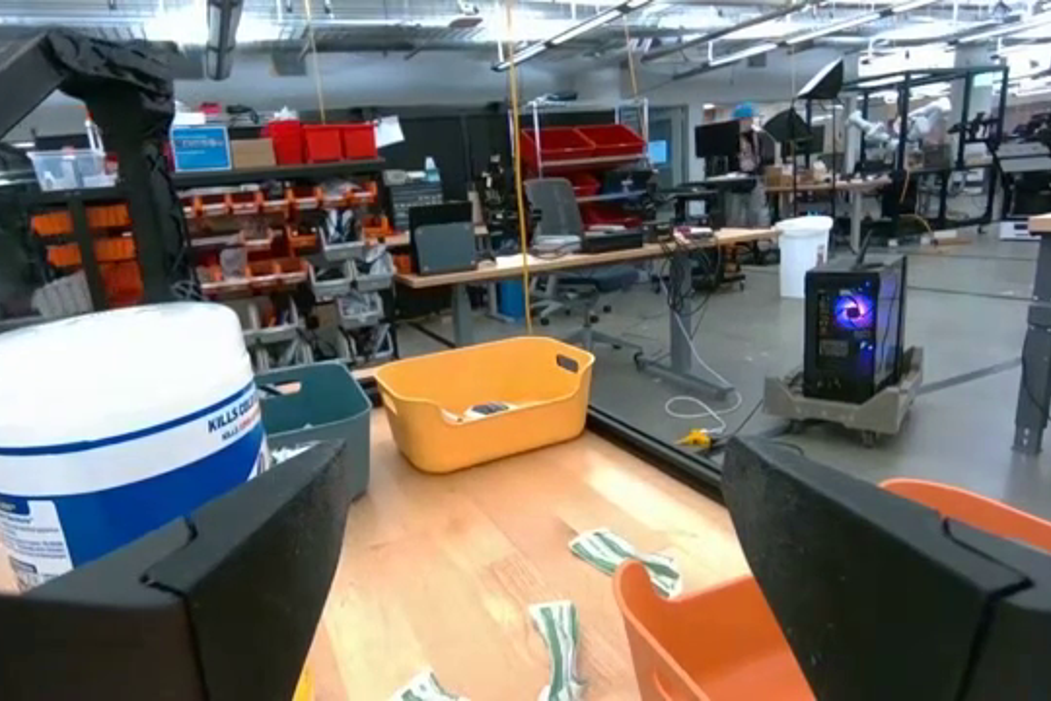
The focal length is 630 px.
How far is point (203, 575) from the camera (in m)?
0.06
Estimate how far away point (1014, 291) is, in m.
3.79
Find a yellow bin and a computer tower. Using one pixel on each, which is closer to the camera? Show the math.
Yellow bin: at (524, 372), depth ~ 71.1 cm
Computer tower: at (853, 295), depth ~ 224.8 cm
Comparison: 71.1 < 224.8
Answer: yellow bin
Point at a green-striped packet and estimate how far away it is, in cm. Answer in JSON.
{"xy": [555, 620], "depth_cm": 37.1}
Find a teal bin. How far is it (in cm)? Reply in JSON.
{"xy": [318, 409], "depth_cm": 67.8}
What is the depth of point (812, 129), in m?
4.79
